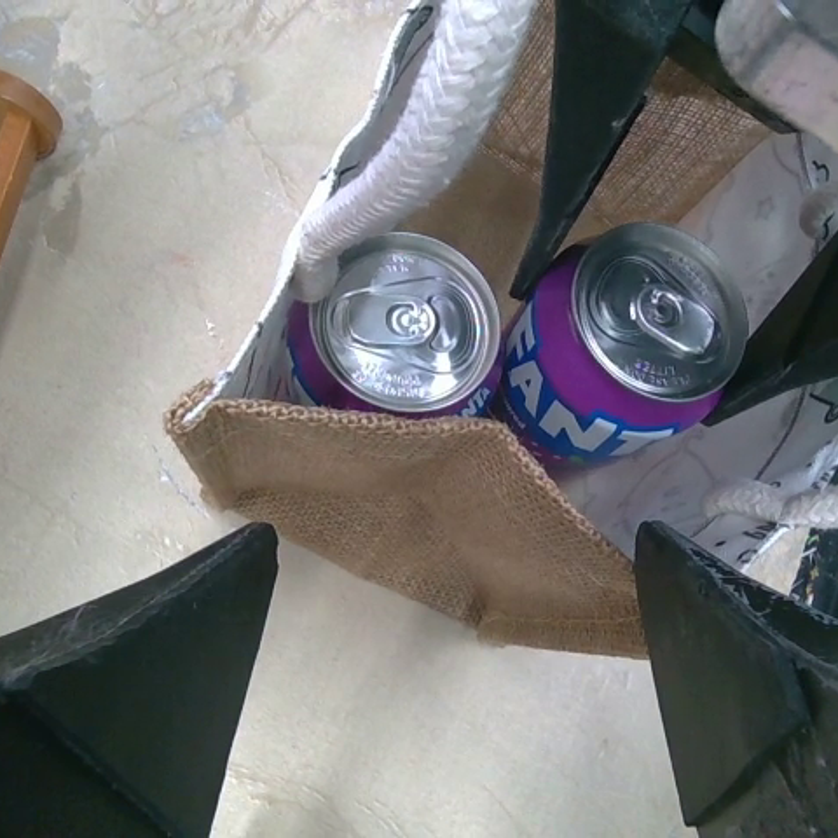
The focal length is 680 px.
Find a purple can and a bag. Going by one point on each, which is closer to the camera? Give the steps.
Purple can: pixel (625, 344), depth ~ 18.7 cm
Bag: pixel (439, 510), depth ~ 23.8 cm
Comparison: 18.7 < 23.8
Closer to the camera: purple can
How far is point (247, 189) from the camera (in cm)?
30.9
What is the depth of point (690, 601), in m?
0.110
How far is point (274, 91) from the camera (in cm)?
32.6
